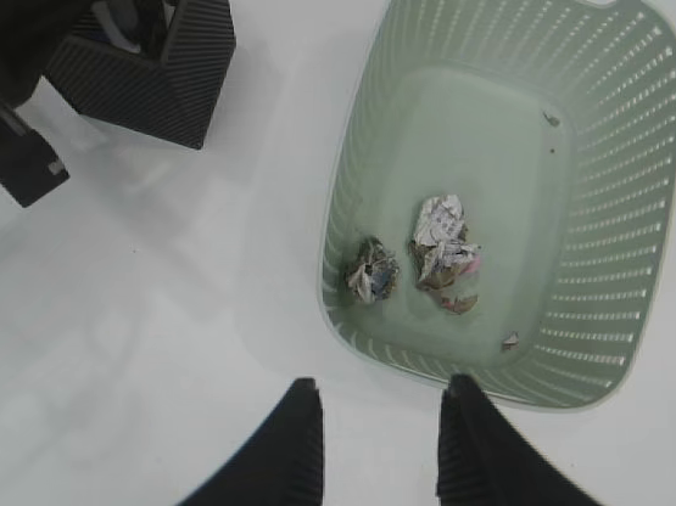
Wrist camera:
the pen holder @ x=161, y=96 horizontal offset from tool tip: left: 0.097 meters
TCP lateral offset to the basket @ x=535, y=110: right: 0.105 meters
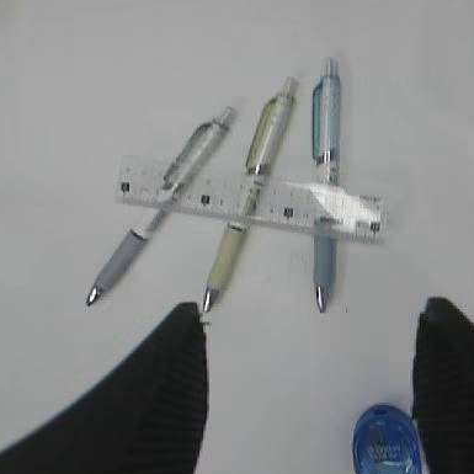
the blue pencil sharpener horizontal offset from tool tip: right: 0.045 meters
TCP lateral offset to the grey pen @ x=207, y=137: left: 0.055 meters
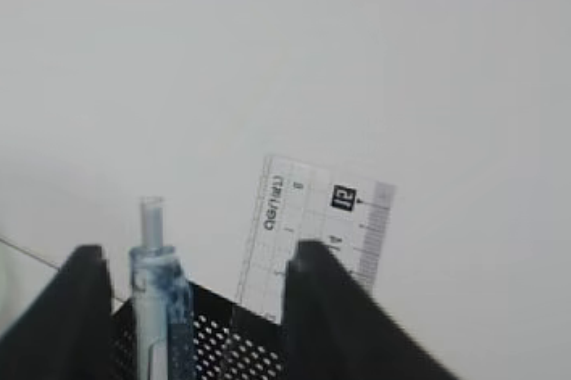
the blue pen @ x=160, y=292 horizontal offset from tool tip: left: 0.007 meters
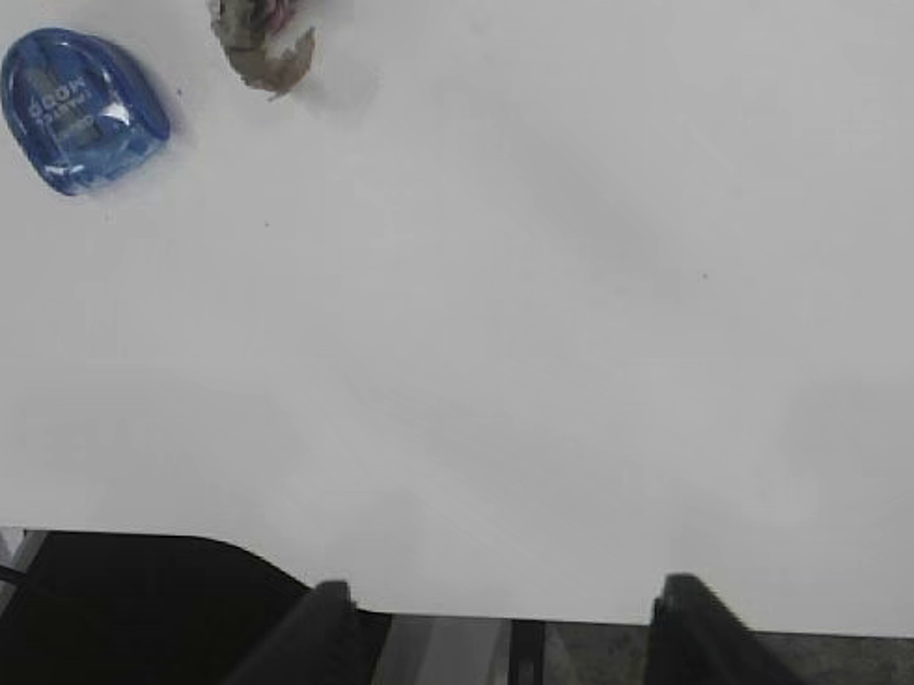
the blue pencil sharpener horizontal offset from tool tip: left: 0.108 meters
